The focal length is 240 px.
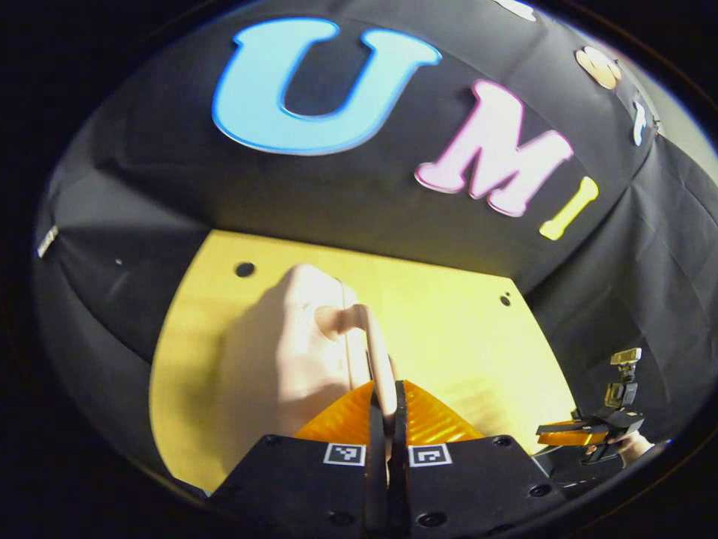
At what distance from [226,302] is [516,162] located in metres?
0.71

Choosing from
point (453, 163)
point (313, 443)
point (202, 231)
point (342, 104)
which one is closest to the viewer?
point (313, 443)

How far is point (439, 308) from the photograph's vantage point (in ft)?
2.03

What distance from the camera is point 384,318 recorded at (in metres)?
0.55

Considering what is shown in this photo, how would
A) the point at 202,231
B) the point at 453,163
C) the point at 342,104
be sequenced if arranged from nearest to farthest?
the point at 342,104 → the point at 453,163 → the point at 202,231

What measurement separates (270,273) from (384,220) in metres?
0.31

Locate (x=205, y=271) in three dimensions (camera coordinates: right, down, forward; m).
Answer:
(-0.380, 0.003, 0.507)

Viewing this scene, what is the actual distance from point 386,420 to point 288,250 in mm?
596

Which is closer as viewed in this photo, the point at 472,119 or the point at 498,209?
the point at 472,119

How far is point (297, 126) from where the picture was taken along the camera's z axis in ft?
1.04

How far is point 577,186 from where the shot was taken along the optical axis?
42.4 centimetres

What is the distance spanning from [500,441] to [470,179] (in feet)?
1.68

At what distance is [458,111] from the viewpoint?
1.013 feet

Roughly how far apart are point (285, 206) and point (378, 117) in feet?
0.90

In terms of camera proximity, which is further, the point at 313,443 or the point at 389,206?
the point at 389,206

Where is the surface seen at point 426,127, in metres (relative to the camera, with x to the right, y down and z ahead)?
(0.106, -0.282, 0.342)

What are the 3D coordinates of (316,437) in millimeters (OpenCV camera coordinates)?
(-20, 73, 72)

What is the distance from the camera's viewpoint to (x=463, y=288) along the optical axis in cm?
70.5

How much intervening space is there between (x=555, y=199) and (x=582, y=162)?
160 mm

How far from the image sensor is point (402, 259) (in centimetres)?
69.5

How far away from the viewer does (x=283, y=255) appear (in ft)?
2.03

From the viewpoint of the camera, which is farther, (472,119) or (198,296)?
(198,296)

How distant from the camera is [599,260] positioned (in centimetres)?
63.4
